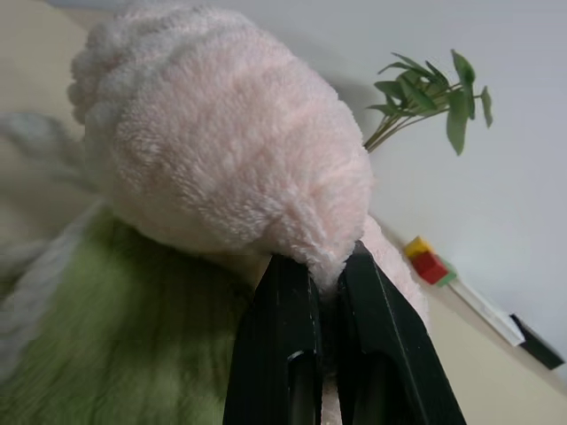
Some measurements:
For the green cloth at (115, 344) versus the pink terry at (221, 159), closer to the camera is the pink terry.
Comparing the spot at pixel (399, 125) and the spot at pixel (273, 70), the more distant object is the spot at pixel (399, 125).
In camera coordinates, the spot at pixel (130, 192) has a depth of 8 cm.
The pink terry at (221, 159) and the green cloth at (115, 344) sit about 6 cm from each other.
From the spot at pixel (226, 136) to the spot at pixel (392, 328) it is 5 cm.
The estimated depth of the spot at pixel (313, 136) from the camera is 7 cm.
The spot at pixel (226, 136) is at a depth of 7 cm.
